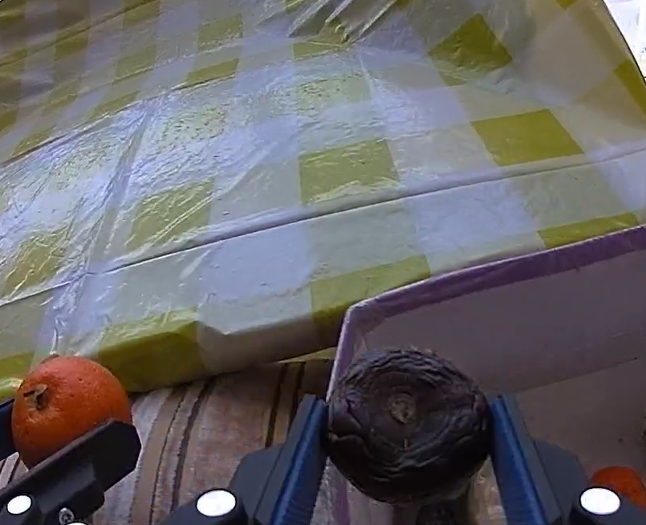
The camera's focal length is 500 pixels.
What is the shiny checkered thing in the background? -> A plastic-looking tablecloth
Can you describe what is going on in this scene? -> A gripper with blue-lined fingers holds a dark, wrinkled round object by the edge of a box with a purple rim. Another gripper finger is near an orange fruit on the left. Behind them is a surface covered with a shiny green and white checkered cloth, and striped fabric shows below it.
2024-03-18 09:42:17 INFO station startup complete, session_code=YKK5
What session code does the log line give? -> YKK5
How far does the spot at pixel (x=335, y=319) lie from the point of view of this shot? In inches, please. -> Its depth is about 8.7 inches.
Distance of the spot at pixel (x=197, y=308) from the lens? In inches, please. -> That's 9.4 inches.
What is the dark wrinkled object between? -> Two blue-lined gripper fingers
